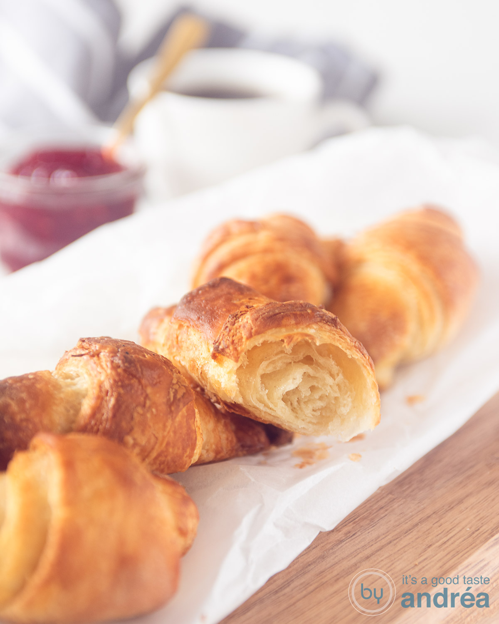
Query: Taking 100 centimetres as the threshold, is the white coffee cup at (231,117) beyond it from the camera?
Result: no
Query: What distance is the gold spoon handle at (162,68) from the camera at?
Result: 50.7 centimetres, roughly.
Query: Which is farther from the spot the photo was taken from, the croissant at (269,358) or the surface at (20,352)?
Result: I'd go with the surface at (20,352).
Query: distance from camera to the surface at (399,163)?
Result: The surface at (399,163) sits about 50.1 centimetres away.
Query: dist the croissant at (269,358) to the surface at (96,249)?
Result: It comes to 14.6 centimetres.
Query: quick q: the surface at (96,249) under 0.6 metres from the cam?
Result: yes
